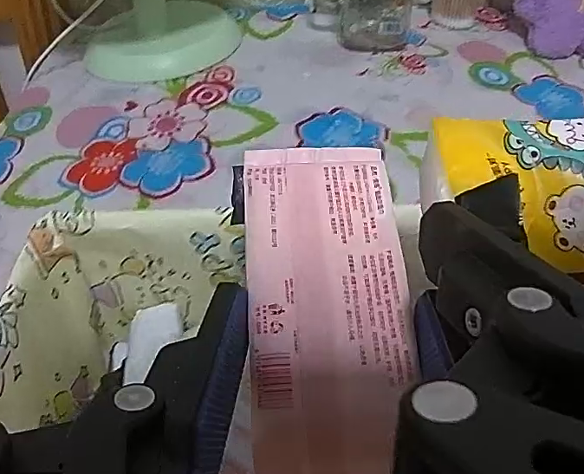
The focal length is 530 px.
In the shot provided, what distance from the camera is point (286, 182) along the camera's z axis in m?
0.140

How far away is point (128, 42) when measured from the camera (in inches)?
20.02

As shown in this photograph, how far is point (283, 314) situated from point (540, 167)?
7.1cm

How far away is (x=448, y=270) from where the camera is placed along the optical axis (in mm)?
99

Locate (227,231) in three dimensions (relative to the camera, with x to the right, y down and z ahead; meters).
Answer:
(-0.026, -0.002, 0.217)

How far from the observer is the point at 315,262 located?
0.421 ft

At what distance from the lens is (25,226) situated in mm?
354

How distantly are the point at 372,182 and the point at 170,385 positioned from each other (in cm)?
7.8

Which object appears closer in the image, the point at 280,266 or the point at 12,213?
the point at 280,266

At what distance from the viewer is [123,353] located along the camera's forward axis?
268 mm

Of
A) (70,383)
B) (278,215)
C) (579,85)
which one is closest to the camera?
(278,215)

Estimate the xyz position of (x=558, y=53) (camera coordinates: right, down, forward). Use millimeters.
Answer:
(293, -195, 508)

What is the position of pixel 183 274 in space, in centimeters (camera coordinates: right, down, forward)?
(-4.8, 1.7, 23.1)

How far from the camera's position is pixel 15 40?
62.4cm

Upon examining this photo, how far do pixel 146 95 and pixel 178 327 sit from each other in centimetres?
30.7

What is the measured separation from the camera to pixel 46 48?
60.7 cm

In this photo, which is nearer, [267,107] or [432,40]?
[267,107]

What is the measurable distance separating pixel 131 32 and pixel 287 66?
0.177m

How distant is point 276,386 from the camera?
114 millimetres

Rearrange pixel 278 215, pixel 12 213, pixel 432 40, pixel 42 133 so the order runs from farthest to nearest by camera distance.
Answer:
pixel 432 40 > pixel 42 133 > pixel 12 213 > pixel 278 215

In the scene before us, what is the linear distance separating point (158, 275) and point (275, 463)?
0.140 m

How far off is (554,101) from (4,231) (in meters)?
0.488

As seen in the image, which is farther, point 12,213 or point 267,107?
point 267,107
